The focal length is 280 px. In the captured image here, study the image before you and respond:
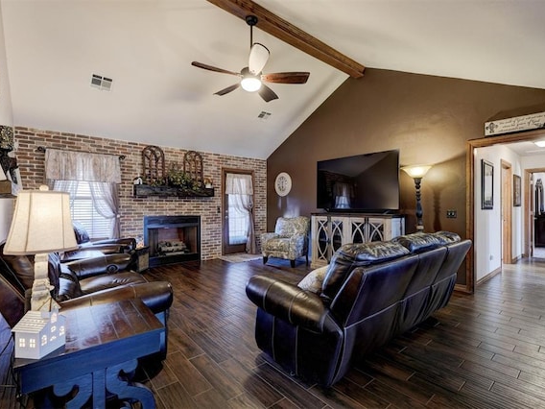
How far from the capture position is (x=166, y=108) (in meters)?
4.81

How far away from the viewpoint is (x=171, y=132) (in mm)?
5358

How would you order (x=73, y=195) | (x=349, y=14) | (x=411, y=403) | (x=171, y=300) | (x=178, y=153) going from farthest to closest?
(x=178, y=153) → (x=73, y=195) → (x=349, y=14) → (x=171, y=300) → (x=411, y=403)

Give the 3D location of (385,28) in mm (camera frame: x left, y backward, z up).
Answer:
(-1248, -3132, 1950)

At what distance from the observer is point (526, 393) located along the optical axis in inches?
70.9

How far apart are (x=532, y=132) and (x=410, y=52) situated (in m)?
1.71

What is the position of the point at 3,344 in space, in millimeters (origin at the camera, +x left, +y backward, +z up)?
(2227, -2351, -1154)

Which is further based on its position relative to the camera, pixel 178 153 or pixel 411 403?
pixel 178 153

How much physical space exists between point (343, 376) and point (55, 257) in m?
2.42

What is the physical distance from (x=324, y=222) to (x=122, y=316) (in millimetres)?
4031

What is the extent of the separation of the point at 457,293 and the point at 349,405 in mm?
2946

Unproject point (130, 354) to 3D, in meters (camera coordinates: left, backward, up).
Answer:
(0.69, -1.38, -0.73)

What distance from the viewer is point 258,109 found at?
17.9 ft

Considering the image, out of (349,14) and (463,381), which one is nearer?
(463,381)

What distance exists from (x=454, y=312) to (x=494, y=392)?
1453 mm

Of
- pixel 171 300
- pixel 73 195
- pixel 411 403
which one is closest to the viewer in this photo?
pixel 411 403

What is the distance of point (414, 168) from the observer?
401cm

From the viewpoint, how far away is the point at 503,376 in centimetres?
197

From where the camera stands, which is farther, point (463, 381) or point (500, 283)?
point (500, 283)

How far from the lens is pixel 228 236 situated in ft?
21.5

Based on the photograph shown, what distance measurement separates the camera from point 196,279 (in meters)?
4.46

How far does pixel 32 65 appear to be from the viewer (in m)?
3.56

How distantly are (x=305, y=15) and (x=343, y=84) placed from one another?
2.32m
